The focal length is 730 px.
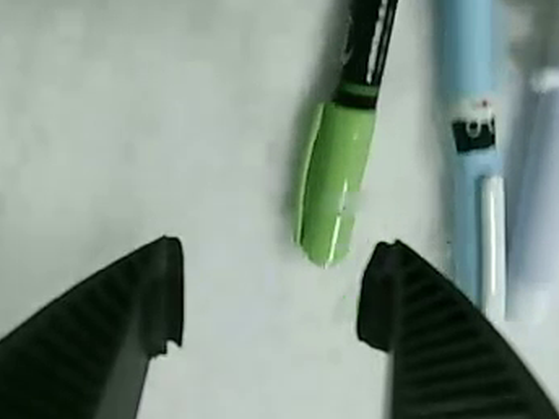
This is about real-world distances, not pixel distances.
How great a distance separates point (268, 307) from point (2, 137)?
0.085m

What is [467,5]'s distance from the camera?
0.180 meters

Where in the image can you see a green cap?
(337, 176)

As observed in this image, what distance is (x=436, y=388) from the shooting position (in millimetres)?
97

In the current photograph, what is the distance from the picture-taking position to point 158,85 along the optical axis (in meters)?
0.182

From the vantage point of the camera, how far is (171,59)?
7.11 inches

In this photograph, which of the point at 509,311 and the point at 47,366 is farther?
the point at 509,311

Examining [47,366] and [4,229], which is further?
[4,229]

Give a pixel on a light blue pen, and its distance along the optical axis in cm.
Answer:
[468, 20], 18.1 cm

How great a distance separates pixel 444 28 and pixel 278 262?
0.075 meters

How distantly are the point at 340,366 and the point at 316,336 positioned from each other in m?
0.012

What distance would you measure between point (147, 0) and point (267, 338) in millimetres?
98

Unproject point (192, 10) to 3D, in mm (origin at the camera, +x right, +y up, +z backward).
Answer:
(-21, 49, -177)

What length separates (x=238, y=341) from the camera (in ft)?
0.686

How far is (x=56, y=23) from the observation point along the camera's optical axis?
6.86 inches

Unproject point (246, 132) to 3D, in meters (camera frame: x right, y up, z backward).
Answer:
(-0.009, 0.020, -0.189)

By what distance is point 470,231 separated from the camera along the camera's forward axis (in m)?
0.200

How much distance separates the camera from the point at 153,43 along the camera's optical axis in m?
0.179
